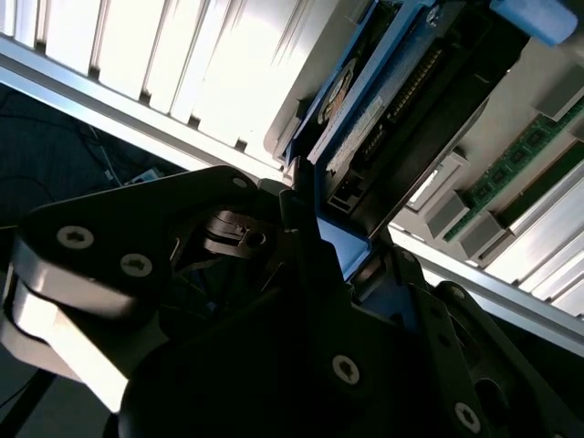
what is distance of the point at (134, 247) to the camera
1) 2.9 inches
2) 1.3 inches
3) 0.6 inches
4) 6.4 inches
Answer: 1
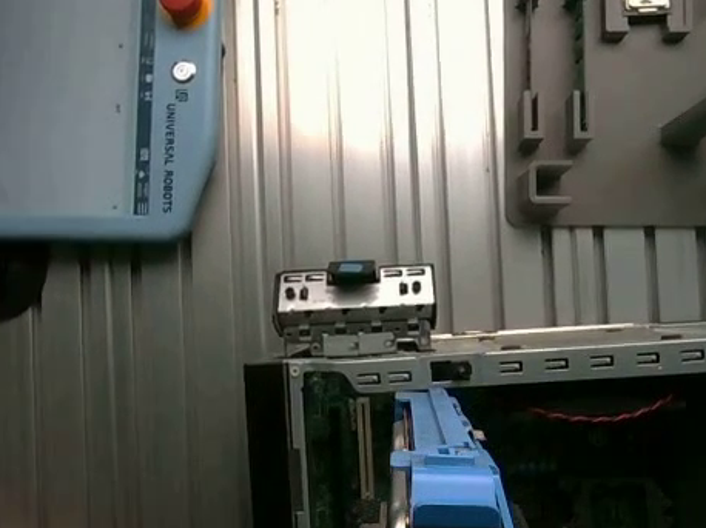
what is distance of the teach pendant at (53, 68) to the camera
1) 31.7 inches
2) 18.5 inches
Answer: 2
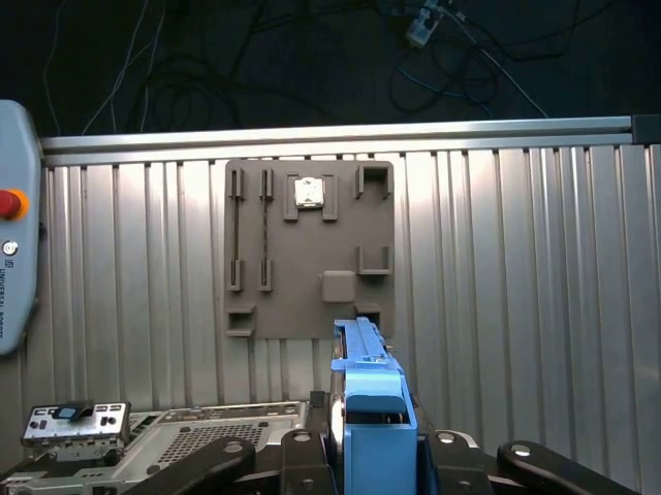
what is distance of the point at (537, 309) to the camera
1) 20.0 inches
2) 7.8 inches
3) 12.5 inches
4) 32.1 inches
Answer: 1
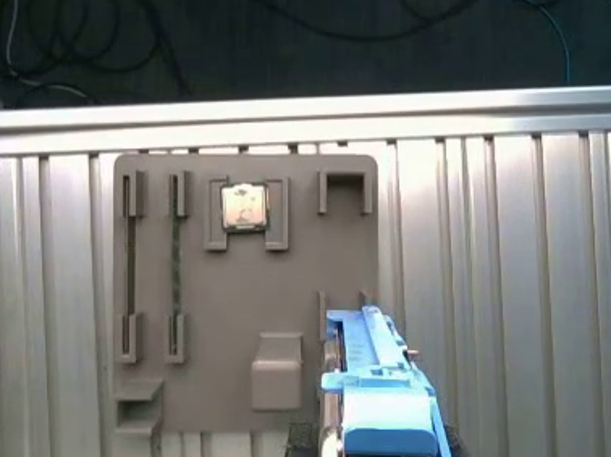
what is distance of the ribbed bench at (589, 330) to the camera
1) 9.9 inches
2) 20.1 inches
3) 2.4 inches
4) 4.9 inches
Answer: 2
